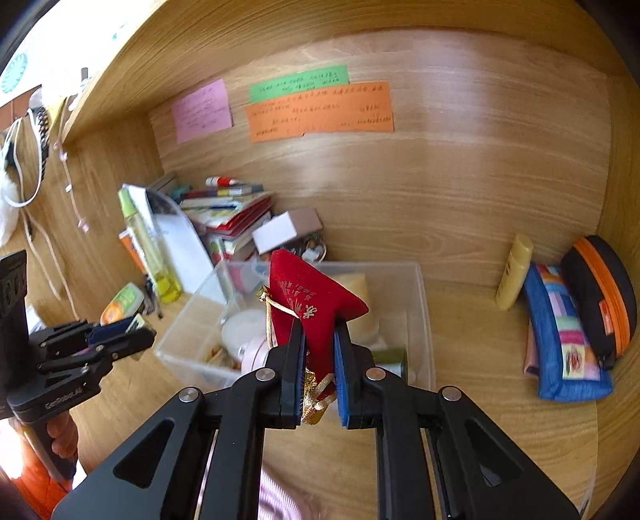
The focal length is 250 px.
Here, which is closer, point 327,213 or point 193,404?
point 193,404

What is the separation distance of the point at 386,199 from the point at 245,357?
9.85 inches

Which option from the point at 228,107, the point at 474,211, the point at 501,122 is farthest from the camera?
the point at 228,107

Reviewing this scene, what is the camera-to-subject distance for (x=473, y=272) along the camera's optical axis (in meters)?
0.30

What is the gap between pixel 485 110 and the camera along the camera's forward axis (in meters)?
0.19

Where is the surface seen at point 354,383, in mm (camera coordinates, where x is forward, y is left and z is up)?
(74, -12, -38)

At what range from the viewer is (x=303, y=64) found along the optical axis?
233mm

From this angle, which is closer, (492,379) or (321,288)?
(321,288)

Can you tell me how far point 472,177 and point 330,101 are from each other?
19.6 cm

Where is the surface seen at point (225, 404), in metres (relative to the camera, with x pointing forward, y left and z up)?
(0.068, 0.030, -0.045)

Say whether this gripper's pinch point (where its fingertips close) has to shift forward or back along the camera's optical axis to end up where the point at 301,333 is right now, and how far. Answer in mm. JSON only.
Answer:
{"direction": "back", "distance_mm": 26}

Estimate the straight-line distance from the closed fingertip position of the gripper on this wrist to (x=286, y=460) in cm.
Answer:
14.9

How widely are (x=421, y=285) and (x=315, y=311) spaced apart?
6.21 inches

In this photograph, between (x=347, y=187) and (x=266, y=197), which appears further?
(x=266, y=197)

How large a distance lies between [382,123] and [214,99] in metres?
0.26

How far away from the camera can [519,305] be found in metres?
0.26

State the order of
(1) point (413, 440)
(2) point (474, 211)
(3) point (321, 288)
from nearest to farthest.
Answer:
1. (1) point (413, 440)
2. (3) point (321, 288)
3. (2) point (474, 211)

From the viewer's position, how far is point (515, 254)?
0.22m

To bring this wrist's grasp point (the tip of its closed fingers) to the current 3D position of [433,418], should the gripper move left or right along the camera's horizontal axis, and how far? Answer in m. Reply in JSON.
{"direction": "right", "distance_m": 0.037}

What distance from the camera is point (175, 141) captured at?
0.38 meters

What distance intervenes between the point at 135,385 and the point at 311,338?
1.036 feet

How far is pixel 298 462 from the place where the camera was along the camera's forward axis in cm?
17.1

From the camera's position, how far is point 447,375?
0.22 metres

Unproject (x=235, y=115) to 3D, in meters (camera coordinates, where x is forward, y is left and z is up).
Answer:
(0.313, 0.123, 0.230)

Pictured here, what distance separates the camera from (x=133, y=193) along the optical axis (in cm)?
27.0

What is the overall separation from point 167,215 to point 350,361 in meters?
0.33

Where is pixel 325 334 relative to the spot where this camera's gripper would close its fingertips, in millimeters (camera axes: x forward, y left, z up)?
(-23, -3, 7)
